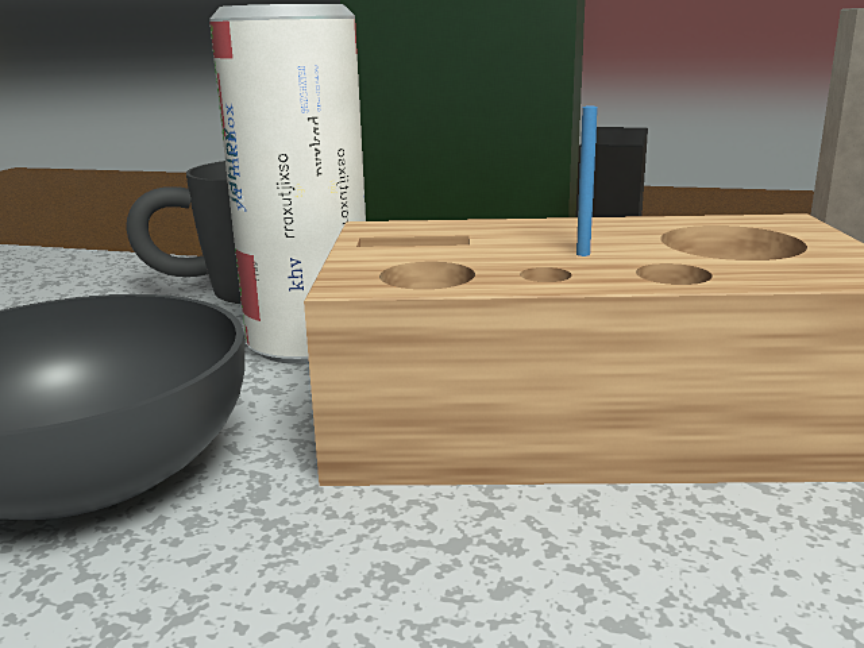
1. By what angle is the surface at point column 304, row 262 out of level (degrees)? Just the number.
90
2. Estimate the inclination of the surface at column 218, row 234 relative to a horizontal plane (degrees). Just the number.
85
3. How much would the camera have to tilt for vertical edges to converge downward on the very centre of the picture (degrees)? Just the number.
69
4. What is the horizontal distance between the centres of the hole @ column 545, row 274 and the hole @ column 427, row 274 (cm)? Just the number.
3.4
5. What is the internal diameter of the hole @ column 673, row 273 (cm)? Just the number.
2.1
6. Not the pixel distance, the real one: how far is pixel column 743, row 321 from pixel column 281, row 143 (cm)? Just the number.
16.7
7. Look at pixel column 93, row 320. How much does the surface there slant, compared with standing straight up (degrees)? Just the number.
6
